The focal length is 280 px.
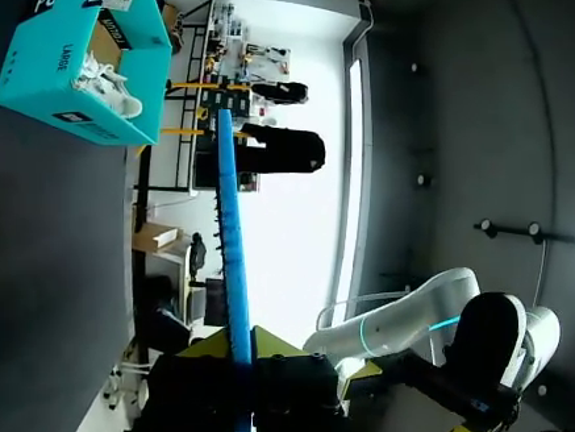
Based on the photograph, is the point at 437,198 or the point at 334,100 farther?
the point at 334,100

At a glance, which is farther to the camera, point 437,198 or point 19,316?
point 437,198

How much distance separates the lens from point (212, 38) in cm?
260.6

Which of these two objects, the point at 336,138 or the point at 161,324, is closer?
the point at 161,324

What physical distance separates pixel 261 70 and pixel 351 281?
2.809 m

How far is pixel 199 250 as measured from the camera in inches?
109.82

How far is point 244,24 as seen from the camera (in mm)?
3021

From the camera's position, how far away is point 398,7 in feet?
8.845

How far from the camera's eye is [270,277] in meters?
3.297

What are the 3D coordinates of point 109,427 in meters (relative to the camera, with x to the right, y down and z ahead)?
(-1.669, 2.143, 1.735)

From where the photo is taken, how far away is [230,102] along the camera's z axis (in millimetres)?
2634

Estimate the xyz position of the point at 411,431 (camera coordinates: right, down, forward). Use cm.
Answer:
(165.2, 256.8, 239.2)

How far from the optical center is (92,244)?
1.844 ft

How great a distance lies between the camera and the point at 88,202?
53.5 cm

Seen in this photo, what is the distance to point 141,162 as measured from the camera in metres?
2.915

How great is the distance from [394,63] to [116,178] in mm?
3697

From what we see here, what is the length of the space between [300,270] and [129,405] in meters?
2.782

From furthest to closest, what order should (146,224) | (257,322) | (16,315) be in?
(257,322), (146,224), (16,315)

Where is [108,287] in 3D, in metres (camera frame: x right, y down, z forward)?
(-0.510, 0.210, 0.663)

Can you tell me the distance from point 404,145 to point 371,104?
651mm

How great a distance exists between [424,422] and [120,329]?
331.6 cm

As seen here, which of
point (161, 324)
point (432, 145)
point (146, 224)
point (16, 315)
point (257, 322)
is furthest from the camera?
point (257, 322)

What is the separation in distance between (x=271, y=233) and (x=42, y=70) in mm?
3104
